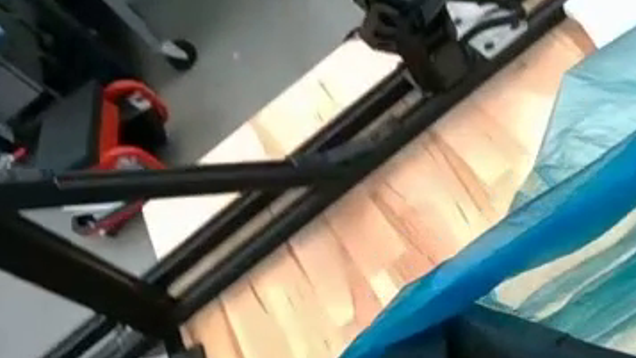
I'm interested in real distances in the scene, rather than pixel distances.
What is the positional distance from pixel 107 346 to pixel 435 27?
1.454ft

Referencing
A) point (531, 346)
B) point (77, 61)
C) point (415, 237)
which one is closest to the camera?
point (531, 346)

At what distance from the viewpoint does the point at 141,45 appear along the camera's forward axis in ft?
8.700

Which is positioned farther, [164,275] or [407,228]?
[164,275]

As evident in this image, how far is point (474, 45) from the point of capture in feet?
1.788

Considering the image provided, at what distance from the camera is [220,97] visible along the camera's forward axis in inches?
85.11

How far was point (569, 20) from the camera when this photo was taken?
0.532 metres

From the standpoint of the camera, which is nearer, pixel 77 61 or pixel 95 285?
pixel 95 285

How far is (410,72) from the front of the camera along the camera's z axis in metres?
0.535

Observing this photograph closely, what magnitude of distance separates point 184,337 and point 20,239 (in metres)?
0.184

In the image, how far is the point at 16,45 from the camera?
2.314m

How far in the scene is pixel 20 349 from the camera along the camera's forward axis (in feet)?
6.756

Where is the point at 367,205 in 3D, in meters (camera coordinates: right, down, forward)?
(0.048, 0.025, 0.540)

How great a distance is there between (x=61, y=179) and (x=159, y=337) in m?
0.199

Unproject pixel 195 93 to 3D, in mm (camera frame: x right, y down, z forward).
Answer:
(-451, -316, 2265)

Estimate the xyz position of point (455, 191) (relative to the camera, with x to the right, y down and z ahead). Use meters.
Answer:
(0.121, 0.011, 0.497)

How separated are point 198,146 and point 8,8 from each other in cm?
84.6

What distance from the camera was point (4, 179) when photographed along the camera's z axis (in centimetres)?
43.4

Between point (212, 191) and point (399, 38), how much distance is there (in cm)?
20.1

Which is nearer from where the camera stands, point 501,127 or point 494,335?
point 494,335

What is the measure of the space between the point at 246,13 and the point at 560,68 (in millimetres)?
2019

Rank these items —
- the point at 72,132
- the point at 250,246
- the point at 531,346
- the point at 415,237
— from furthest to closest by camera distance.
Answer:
the point at 72,132 → the point at 250,246 → the point at 415,237 → the point at 531,346

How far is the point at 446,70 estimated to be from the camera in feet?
1.709
